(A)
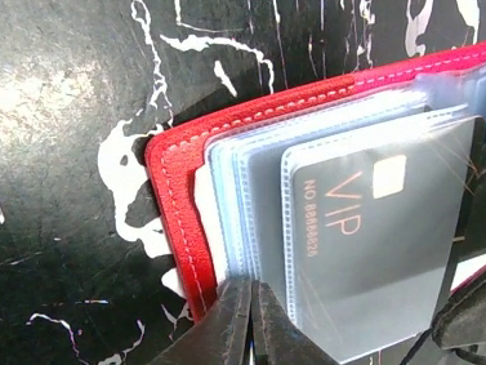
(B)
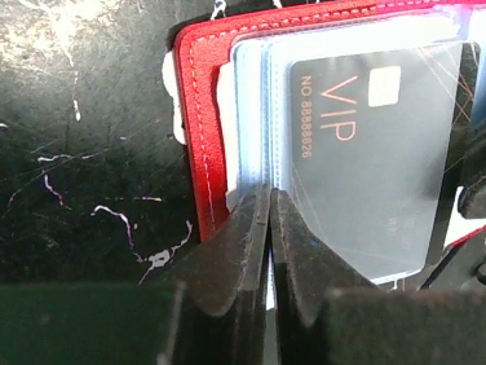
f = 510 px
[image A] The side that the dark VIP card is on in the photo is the right.
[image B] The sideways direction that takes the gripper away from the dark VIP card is left.
